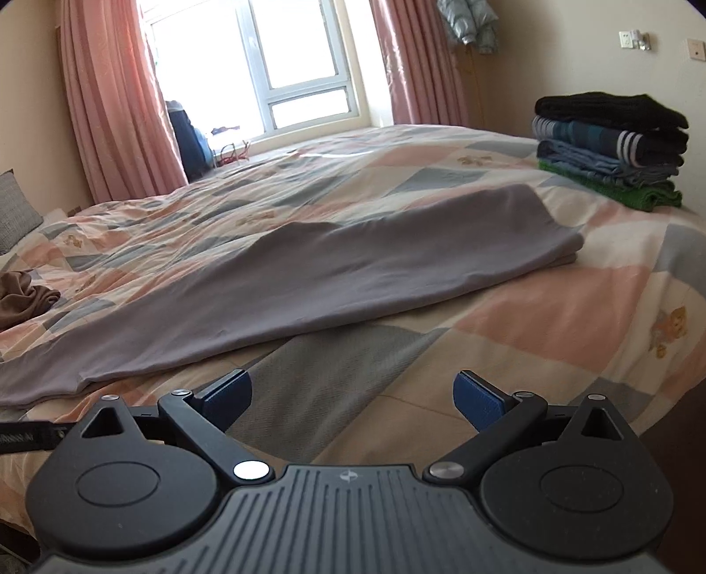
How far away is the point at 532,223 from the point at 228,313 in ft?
1.10

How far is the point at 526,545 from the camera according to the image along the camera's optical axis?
0.04 metres

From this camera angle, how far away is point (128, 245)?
30.73 inches

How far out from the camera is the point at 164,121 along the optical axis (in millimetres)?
1587

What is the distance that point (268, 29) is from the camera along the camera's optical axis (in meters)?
2.02

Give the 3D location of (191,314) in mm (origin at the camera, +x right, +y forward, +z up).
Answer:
(-173, 327, -16)

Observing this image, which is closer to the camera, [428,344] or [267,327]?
[428,344]

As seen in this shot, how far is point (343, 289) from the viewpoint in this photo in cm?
30.4

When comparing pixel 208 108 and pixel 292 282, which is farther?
pixel 208 108

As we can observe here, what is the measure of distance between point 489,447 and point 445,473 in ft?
0.05

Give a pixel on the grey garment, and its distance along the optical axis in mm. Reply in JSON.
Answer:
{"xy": [308, 282], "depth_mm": 330}

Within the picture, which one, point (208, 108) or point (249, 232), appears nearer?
point (249, 232)

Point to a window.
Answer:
(299, 58)

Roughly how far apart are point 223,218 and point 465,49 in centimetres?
200.7

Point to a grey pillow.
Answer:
(16,208)

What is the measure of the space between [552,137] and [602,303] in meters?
0.45

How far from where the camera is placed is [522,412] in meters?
0.08

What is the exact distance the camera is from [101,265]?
0.65m

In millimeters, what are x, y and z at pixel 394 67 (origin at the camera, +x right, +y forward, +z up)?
(277, 1717, 1494)

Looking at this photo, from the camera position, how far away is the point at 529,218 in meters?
0.32

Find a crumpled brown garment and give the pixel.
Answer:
[22, 299]
